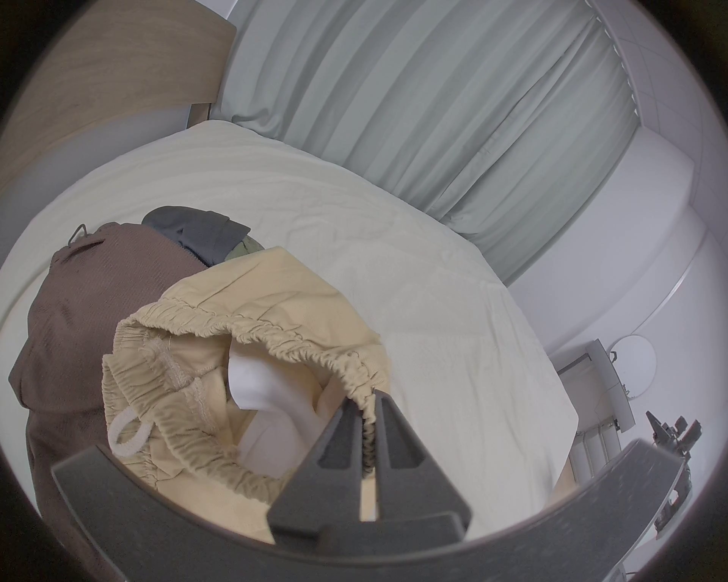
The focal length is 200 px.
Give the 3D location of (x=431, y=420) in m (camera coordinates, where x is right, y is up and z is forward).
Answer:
(0.101, -0.191, 0.251)

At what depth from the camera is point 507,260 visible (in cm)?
160.3

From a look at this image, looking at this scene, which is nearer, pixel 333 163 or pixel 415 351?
pixel 415 351

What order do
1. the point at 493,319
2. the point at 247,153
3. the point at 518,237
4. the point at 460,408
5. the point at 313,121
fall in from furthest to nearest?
the point at 518,237 > the point at 313,121 > the point at 493,319 > the point at 247,153 > the point at 460,408

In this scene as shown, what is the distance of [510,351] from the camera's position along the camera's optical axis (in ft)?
1.709

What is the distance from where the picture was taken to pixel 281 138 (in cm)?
77.8

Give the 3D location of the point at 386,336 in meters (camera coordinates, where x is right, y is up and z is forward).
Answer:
(0.036, -0.072, 0.312)

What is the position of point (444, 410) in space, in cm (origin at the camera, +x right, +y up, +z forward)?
(12.9, -19.0, 27.3)

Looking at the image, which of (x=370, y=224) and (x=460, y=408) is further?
(x=370, y=224)

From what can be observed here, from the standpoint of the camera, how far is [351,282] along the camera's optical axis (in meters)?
0.354

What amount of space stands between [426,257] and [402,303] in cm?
31.1

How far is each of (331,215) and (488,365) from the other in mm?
545

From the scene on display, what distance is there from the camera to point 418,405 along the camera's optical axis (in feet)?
0.847

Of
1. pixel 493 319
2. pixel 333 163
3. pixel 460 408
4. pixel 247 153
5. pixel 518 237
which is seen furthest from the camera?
pixel 518 237

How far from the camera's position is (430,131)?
0.835 metres

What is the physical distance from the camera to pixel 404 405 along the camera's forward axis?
24.6cm

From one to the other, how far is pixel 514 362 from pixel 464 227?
111.2cm

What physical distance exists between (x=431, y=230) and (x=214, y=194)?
2.995 ft

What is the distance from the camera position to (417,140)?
0.876 metres

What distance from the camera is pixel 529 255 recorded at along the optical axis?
156.0 centimetres

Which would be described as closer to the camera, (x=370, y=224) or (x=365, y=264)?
(x=365, y=264)

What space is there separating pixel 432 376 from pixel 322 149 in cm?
108.4

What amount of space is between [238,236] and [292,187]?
33.2 cm
